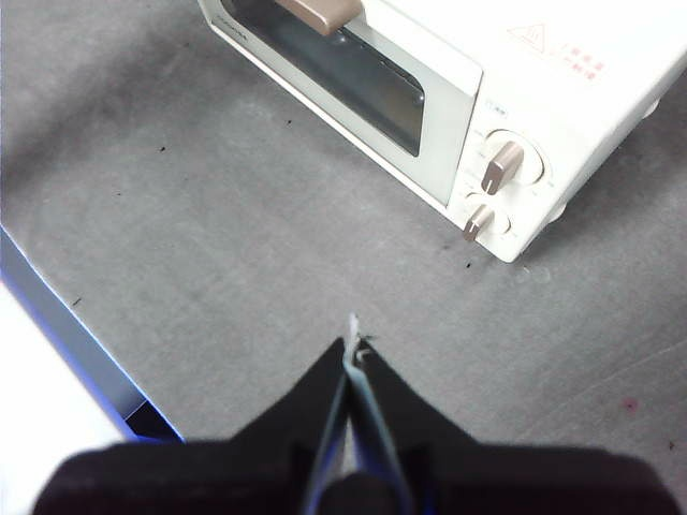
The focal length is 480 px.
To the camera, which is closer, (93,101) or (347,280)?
(347,280)

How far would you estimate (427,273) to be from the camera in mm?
405

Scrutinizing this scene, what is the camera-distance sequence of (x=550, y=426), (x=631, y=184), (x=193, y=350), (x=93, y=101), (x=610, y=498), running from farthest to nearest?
(x=93, y=101) > (x=631, y=184) > (x=193, y=350) > (x=550, y=426) > (x=610, y=498)

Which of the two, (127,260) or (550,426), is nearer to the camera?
(550,426)

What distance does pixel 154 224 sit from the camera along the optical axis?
1.414 ft

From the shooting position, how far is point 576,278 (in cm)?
39.6

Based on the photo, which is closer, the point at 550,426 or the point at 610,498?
the point at 610,498

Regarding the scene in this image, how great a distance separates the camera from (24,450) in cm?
37.3

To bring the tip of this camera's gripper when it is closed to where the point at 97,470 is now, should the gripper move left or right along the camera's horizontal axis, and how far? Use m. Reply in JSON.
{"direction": "left", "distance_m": 0.028}

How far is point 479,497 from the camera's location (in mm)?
53

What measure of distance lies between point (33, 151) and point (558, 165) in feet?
1.520

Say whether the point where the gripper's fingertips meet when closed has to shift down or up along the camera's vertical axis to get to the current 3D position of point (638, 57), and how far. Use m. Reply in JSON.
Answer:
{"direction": "up", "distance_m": 0.118}

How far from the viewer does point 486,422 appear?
36.4 centimetres

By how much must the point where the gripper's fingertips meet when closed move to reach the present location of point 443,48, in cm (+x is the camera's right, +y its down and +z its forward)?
(4.6, -13.1, 11.1)

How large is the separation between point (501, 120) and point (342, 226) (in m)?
0.194

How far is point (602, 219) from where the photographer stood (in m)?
0.411

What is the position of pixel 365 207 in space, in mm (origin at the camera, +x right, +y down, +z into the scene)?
(12, -43, 427)

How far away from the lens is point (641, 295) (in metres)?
0.388

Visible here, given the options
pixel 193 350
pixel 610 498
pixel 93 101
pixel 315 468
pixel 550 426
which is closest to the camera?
pixel 610 498

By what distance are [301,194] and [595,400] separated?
0.289 m

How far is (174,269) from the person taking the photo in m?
0.416

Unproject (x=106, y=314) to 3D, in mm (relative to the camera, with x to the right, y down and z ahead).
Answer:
(-205, 49, 406)

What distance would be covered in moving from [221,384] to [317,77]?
258 millimetres

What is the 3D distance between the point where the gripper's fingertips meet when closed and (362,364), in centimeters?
2.2

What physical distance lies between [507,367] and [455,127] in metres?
0.194

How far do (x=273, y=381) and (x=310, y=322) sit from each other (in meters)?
0.055

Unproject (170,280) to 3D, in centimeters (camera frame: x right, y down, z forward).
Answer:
(-15.5, 2.1, 41.4)
